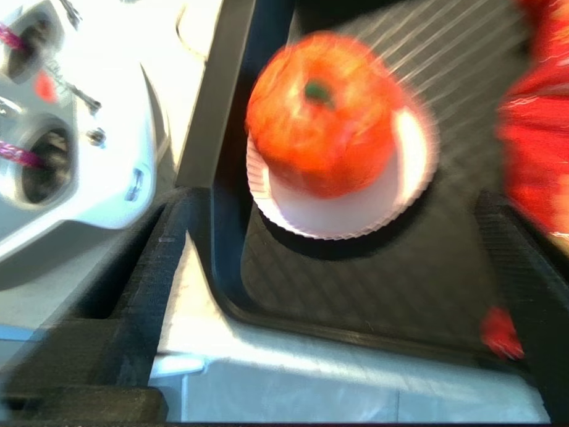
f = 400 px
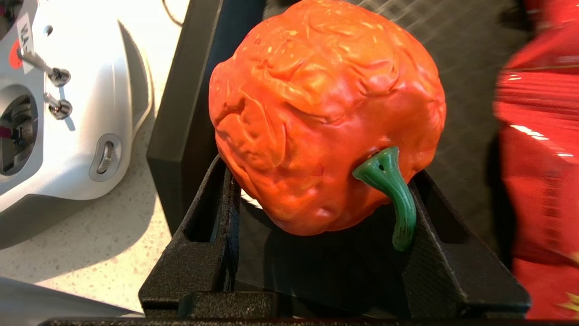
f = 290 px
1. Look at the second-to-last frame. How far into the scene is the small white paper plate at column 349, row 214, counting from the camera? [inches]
Maybe 9.1 inches.
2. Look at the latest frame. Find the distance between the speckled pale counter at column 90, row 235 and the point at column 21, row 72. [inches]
Close to 4.6 inches.
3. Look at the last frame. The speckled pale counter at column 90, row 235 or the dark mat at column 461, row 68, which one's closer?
The dark mat is in front.
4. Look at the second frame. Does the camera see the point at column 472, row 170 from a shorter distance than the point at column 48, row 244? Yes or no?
Yes
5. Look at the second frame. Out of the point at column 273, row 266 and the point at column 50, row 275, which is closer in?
Should be the point at column 273, row 266.
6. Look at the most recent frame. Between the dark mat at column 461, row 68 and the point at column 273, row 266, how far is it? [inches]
Roughly 6.5 inches in a straight line.
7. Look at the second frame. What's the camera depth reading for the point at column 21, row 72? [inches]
Estimated at 7.1 inches.
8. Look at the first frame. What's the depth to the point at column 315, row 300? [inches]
Depth: 9.1 inches.
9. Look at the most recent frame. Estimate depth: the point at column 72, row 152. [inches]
I'd say 6.6 inches.
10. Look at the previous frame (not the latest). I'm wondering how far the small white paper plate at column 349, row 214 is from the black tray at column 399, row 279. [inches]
1.8 inches
